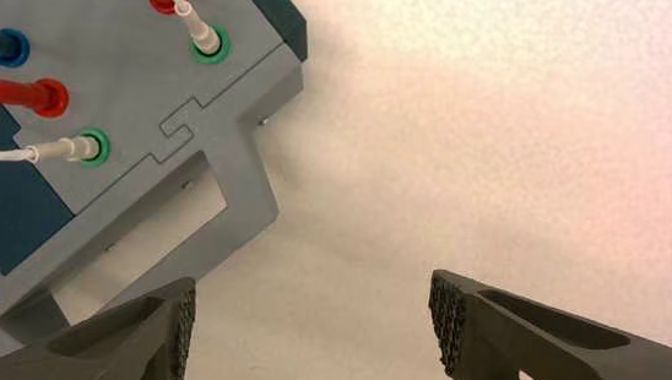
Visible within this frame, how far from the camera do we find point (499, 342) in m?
0.11

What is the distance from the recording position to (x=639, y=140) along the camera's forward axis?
0.902 feet

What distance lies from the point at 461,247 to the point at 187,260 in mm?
148

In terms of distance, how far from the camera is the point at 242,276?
0.886 feet

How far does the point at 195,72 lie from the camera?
0.598 feet

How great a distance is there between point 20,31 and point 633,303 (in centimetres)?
30.8

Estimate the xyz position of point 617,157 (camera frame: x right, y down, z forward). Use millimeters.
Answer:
(140, -16, 275)

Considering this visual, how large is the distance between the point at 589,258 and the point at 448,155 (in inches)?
3.53

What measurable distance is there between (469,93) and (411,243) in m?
0.08

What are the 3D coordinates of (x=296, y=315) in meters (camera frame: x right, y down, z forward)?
(-0.022, 0.066, 0.273)

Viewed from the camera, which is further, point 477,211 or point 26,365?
point 477,211

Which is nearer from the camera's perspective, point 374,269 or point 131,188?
point 131,188

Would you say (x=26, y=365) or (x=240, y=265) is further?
(x=240, y=265)

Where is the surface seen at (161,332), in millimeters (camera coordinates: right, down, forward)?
(-38, 31, 109)

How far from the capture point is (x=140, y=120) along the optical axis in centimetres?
18.3

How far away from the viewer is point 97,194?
18.4 centimetres

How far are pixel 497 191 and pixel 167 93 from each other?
0.563 ft

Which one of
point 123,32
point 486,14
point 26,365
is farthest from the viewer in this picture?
point 486,14

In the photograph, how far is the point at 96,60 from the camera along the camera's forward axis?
0.18 meters

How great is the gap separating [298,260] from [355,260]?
2.9 cm

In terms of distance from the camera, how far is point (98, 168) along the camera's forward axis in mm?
183

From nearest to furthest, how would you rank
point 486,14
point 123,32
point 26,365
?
point 26,365
point 123,32
point 486,14

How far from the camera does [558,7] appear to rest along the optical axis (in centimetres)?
26.8
